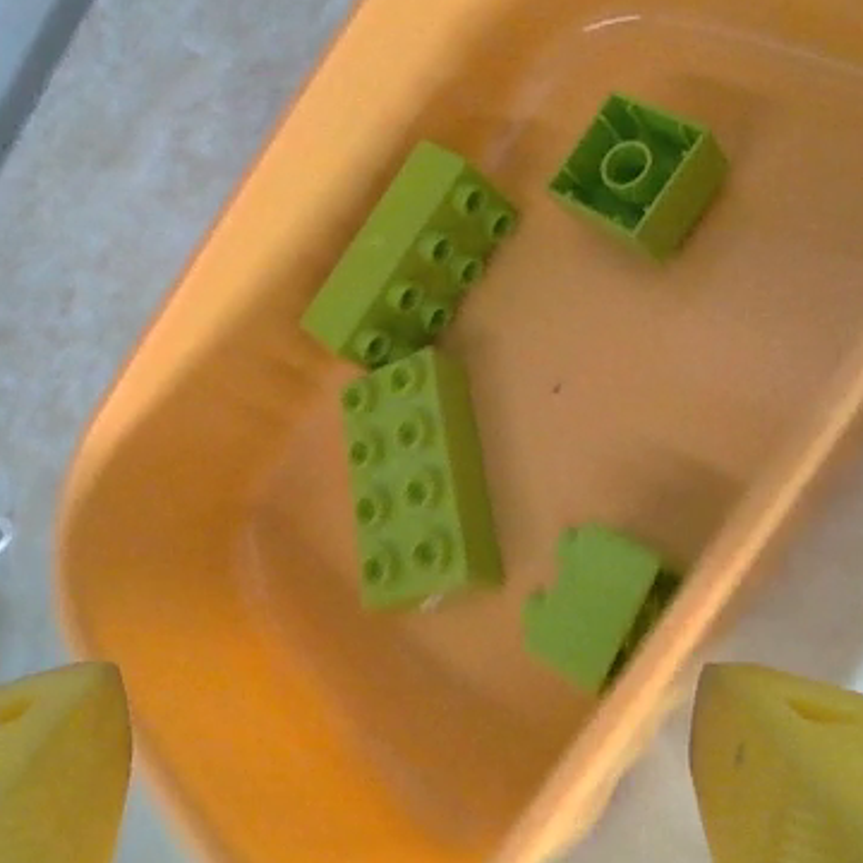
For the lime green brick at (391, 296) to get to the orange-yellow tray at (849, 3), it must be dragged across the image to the right.
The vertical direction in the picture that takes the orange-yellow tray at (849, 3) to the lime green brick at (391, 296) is down.
